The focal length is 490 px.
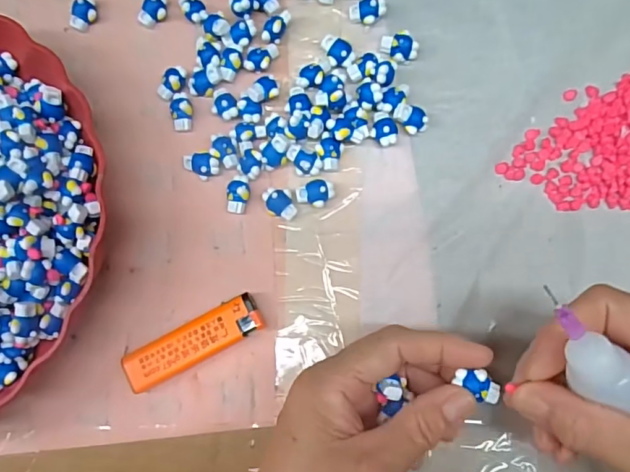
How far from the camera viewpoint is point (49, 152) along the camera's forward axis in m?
0.28

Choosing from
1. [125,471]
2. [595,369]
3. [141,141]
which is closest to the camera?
[595,369]

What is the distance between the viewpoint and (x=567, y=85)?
0.968ft

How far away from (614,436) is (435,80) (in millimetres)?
212

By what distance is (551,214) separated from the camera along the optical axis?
281 mm

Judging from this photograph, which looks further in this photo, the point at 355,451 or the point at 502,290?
the point at 502,290

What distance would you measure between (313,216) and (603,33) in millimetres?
202

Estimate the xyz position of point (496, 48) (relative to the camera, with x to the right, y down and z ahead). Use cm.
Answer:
(10.8, -11.0, 30.1)

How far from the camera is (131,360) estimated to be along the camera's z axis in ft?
0.88

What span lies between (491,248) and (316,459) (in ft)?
0.51

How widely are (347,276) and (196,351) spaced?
9.4 centimetres

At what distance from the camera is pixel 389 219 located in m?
0.29

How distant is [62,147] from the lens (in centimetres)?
28.9

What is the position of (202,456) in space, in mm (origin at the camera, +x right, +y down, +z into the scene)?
(-63, 123, 267)

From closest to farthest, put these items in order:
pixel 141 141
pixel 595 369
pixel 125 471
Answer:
pixel 595 369, pixel 125 471, pixel 141 141

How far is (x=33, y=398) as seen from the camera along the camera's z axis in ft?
0.92

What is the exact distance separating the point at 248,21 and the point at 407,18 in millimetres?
98

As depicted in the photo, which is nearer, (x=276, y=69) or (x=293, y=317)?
(x=293, y=317)

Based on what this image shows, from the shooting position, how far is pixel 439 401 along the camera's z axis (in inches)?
8.32

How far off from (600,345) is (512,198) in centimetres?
12.2

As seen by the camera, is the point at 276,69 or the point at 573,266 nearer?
the point at 573,266

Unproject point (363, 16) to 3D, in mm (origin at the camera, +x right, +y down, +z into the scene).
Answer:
(29, -132, 308)

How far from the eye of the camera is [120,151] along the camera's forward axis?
309 millimetres
